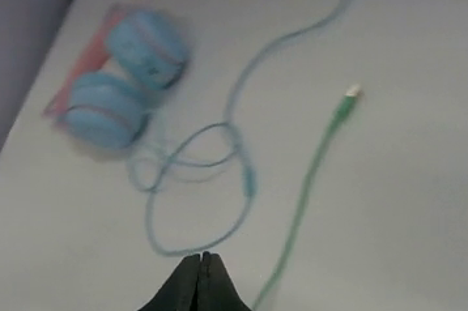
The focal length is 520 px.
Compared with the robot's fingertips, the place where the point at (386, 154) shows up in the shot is higher.
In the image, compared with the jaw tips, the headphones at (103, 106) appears higher.
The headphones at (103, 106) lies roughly 38.1 centimetres from the fingertips.
